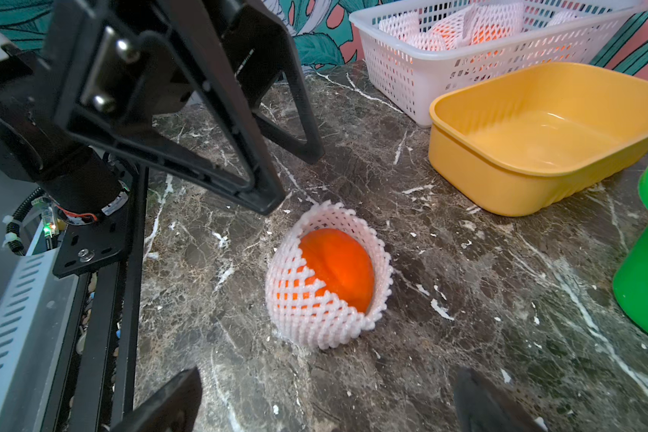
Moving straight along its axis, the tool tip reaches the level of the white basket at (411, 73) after 334 millimeters.
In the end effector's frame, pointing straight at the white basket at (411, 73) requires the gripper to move up.
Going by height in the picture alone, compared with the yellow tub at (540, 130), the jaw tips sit lower.
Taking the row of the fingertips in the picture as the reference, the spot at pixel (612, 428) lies below it.
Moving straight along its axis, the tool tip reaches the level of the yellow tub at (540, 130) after 320 millimeters.
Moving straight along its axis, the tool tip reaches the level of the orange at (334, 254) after 88 millimeters.
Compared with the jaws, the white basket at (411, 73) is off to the right.
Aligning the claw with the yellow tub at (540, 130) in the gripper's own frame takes 297 millimeters right and 50 millimeters up.
